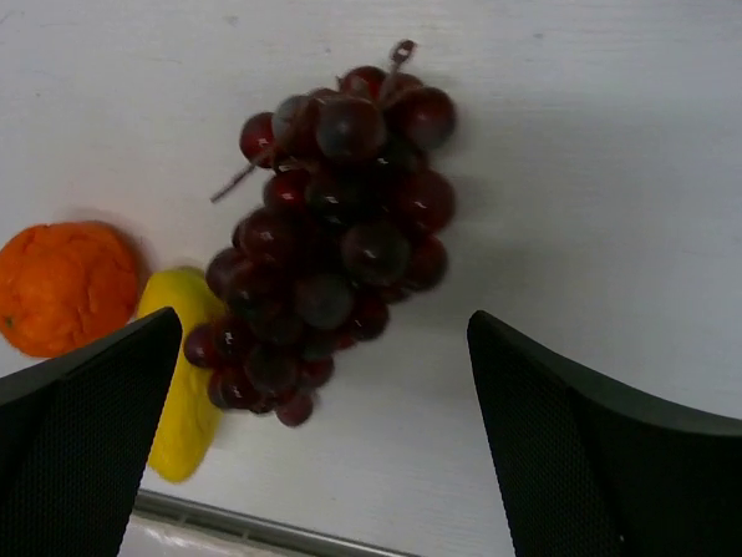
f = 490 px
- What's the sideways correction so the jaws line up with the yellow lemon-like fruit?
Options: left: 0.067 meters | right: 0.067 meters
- left: 0.067 meters
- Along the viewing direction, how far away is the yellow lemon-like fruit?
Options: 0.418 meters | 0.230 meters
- 0.230 meters
